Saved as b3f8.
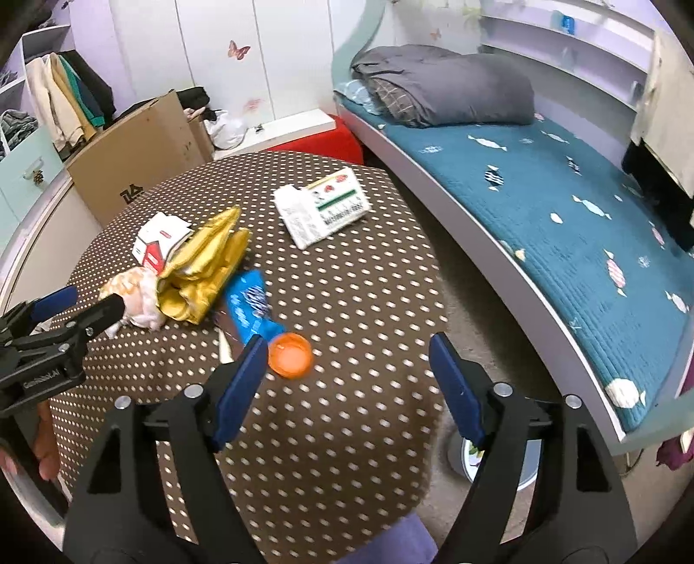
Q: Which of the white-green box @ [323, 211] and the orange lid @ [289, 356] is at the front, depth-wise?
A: orange lid
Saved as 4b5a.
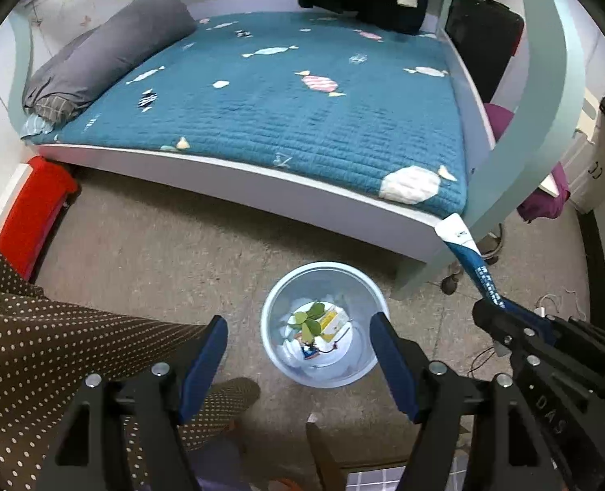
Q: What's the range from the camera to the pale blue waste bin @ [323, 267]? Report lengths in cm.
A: 50.0
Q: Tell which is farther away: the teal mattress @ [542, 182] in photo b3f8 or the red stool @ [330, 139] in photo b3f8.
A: red stool
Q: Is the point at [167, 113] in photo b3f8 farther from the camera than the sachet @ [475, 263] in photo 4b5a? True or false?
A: true
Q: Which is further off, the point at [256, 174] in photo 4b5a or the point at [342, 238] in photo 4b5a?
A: point at [342, 238] in photo 4b5a
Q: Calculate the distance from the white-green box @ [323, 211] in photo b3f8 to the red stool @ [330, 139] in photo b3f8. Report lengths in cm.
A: 116.3
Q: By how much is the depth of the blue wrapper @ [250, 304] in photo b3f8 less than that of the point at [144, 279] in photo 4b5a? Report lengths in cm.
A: 57.3
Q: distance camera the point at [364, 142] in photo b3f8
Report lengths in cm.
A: 127.9
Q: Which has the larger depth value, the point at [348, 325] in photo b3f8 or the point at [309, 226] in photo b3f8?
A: point at [309, 226] in photo b3f8
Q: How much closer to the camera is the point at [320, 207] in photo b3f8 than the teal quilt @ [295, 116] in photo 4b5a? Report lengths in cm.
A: 20.4
